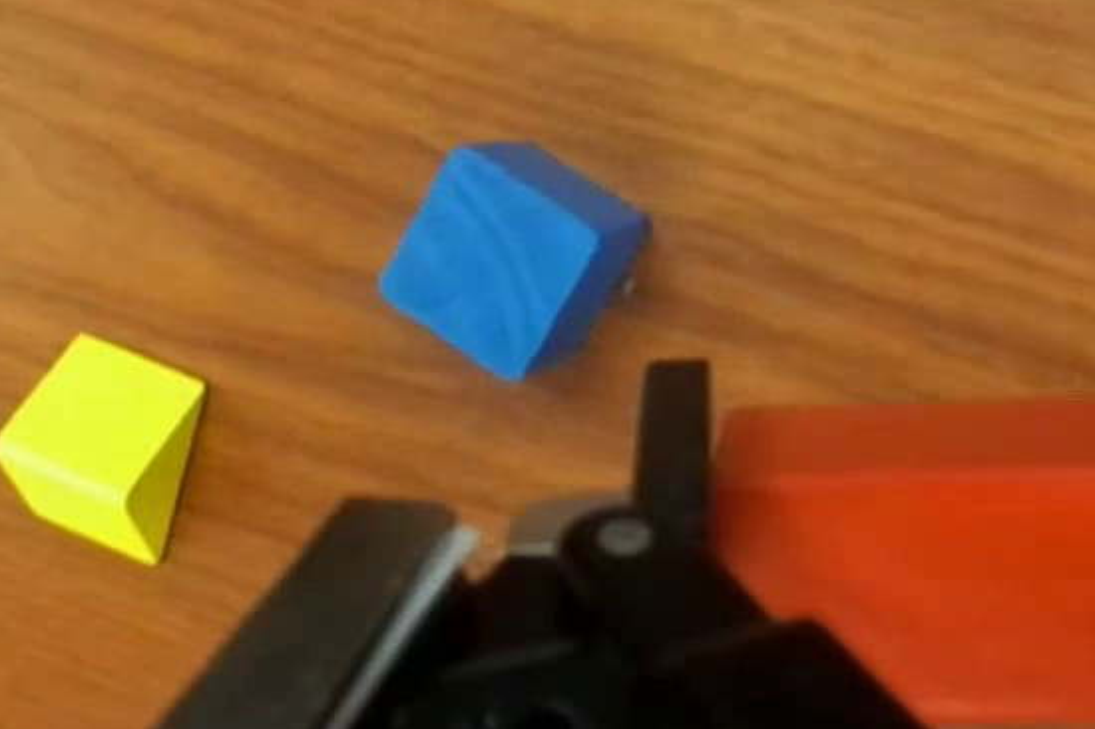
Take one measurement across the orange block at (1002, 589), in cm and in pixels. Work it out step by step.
True span ≈ 3.6 cm
Opposite edges: (999, 400), (1005, 726)
Apparent span = √((1005 − 999)² + (726 − 400)²) = 326 px
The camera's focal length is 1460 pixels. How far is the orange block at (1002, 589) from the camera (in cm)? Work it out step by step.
Depth = focal length × true span ÷ apparent span = 1460 × 3.6 ÷ 326 = 16.1 cm
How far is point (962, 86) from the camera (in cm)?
26.1
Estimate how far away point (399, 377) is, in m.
0.29
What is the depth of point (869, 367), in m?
0.27
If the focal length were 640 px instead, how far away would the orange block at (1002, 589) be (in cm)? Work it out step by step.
Depth = focal length × true span ÷ apparent span = 640 × 3.6 ÷ 326 = 7.1 cm
